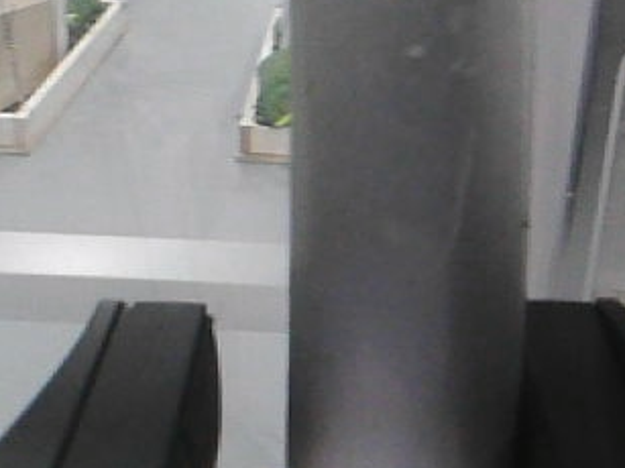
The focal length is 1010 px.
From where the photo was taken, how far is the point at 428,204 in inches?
3.54

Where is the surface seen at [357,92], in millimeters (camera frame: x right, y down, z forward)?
(4, -12, 87)

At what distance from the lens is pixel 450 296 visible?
93 millimetres

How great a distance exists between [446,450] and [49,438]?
0.118 ft

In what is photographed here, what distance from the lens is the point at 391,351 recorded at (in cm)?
9.5

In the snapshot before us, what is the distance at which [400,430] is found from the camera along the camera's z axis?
9.8 centimetres

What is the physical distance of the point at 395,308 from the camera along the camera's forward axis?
0.307ft

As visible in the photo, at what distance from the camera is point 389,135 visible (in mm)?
88

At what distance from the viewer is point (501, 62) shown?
0.087 meters

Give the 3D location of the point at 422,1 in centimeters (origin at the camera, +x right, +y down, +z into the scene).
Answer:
(0.9, -2.0, 8.4)

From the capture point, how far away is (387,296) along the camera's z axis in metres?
0.093

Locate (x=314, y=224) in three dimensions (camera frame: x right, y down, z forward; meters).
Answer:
(0.000, -0.001, 0.093)

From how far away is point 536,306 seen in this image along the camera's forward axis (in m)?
0.108

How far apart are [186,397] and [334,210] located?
0.021 metres

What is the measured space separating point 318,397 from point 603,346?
0.094 feet
